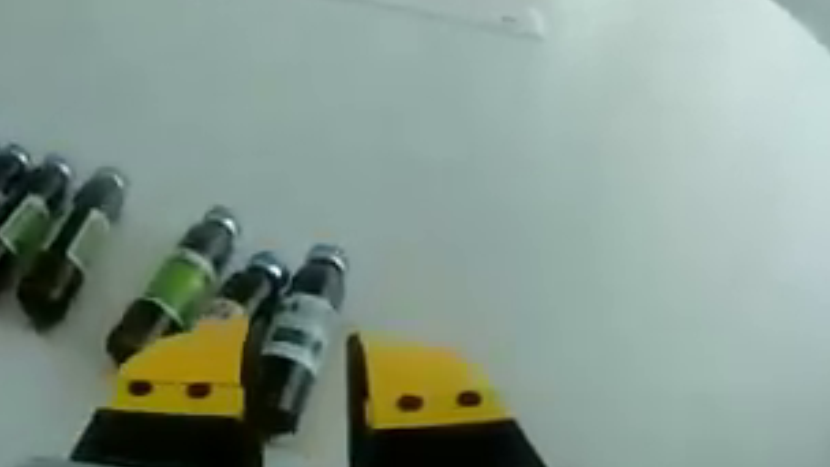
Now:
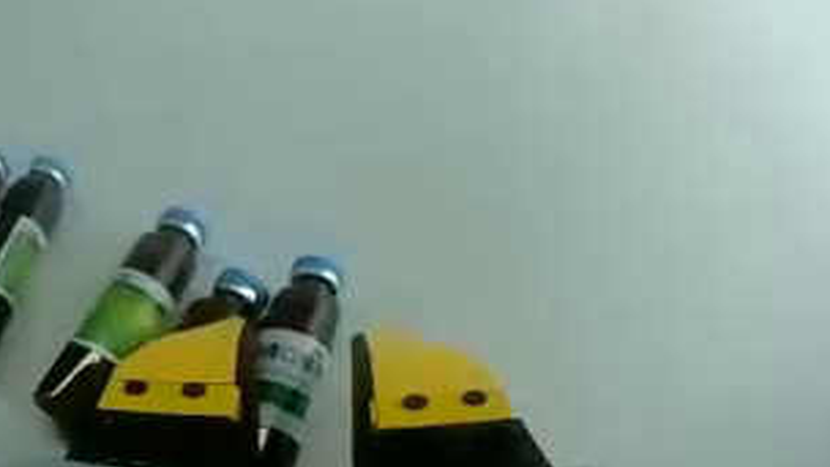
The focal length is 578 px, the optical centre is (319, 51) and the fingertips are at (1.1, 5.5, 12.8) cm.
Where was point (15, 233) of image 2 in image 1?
[89, 220]
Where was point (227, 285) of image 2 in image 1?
[260, 263]
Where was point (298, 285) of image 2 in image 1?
[314, 265]
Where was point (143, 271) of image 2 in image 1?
[194, 250]
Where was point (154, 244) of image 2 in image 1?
[201, 232]
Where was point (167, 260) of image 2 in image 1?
[212, 244]
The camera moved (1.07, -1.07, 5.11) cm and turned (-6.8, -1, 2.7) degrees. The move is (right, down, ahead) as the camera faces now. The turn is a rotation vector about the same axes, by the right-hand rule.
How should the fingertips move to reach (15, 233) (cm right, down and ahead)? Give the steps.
In image 1: (89, 220)
Lens distortion: too large to triangulate
Depth ≈ 14.2 cm
Right of the camera ≈ -8.7 cm
Down from the camera ≈ 5.2 cm
Offset = (right, down, depth) - fingertips = (-8.7, 5.2, 14.2) - (1.1, 5.5, 12.8) = (-9.8, -0.3, 1.4) cm
Between the fingers? no
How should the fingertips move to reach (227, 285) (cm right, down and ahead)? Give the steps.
In image 1: (260, 263)
Lens distortion: significant, but it mostly cancels in the depth
Without the rotation = (260, 263) rotated by (6.8, 1, -2.7) degrees = (280, 190)
Disparity in y = 190 - 285 = -95 px
Pixels from centre = 190 - 51 = 139 px
Depth = (focal length · move down - pixels from centre · move ahead) / disparity = (578 · (-1.07) - 139 · 5.11) / (-95) = (-618.46 - 710.29) / (-95) = -1328.75 / (-95) = 14.0 cm
Right of the camera ≈ -2.4 cm
Down from the camera ≈ 6.1 cm
Offset = (right, down, depth) - fingertips = (-2.4, 6.1, 14.0) - (1.1, 5.5, 12.8) = (-3.5, 0.6, 1.2) cm
Between the fingers? maybe
